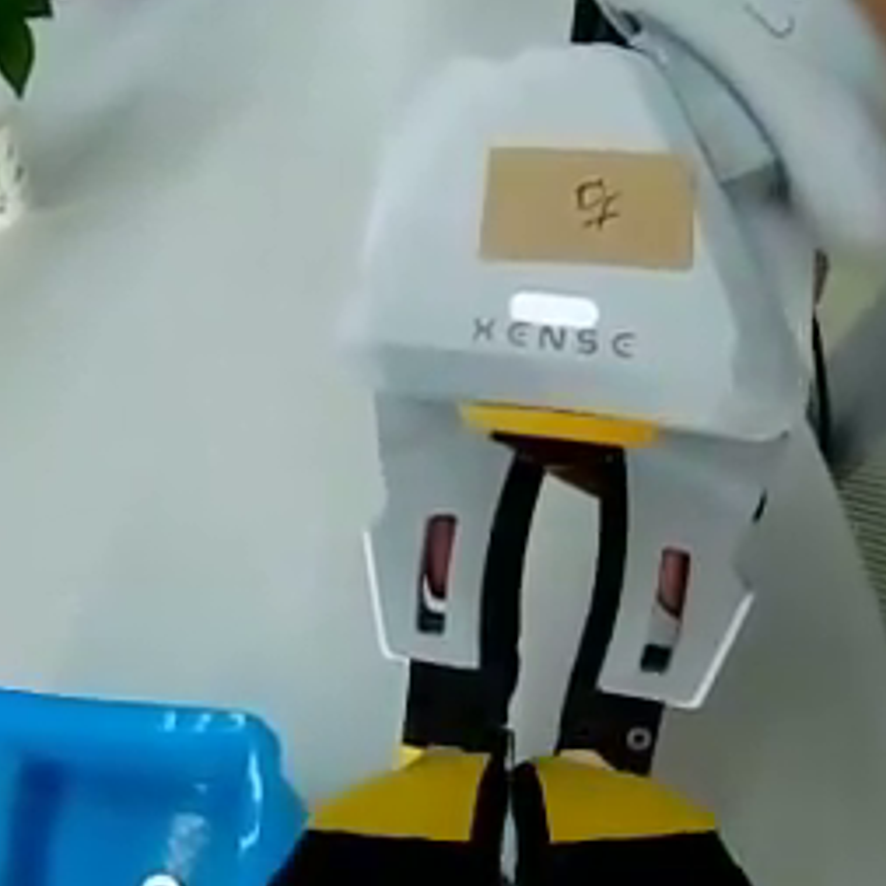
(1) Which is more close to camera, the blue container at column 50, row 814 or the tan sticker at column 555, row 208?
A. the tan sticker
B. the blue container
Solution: A
